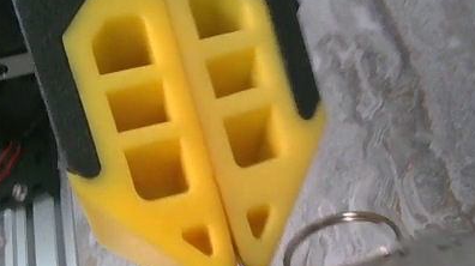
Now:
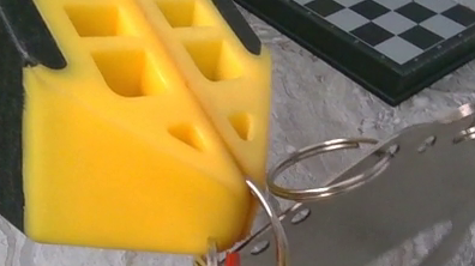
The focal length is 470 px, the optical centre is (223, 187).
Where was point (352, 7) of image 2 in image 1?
out of view
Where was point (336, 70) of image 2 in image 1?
out of view
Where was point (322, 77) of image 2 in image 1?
out of view
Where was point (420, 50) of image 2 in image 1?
out of view
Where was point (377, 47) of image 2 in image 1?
out of view
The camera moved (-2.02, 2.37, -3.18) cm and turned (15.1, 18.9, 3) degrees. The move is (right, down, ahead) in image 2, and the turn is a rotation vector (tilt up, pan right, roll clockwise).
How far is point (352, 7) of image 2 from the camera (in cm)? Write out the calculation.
Match in image 1: out of view, so can't triangulate
Depth ≈ 59.1 cm
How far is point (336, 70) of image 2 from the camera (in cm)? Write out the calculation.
Match in image 1: out of view, so can't triangulate
Depth ≈ 57.3 cm
